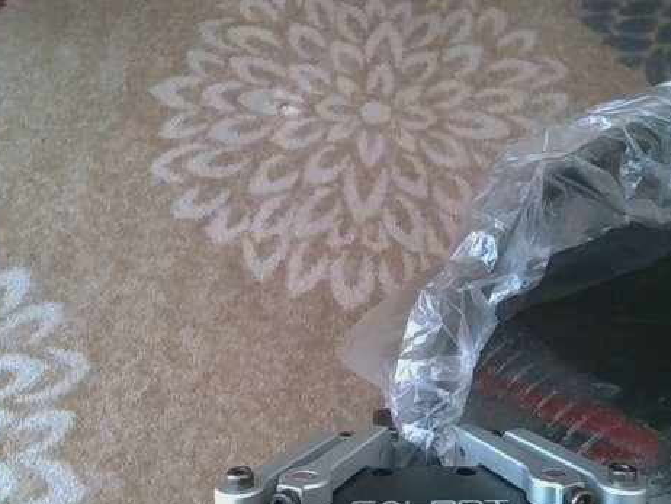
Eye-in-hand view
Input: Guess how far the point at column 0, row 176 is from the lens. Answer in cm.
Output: 56.4
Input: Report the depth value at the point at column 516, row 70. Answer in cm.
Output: 63.5
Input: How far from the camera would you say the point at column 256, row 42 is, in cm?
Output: 64.6
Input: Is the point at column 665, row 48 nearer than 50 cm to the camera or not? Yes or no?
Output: No.
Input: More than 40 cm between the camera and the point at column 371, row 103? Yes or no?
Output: Yes.
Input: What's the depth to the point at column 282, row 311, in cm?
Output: 50.2
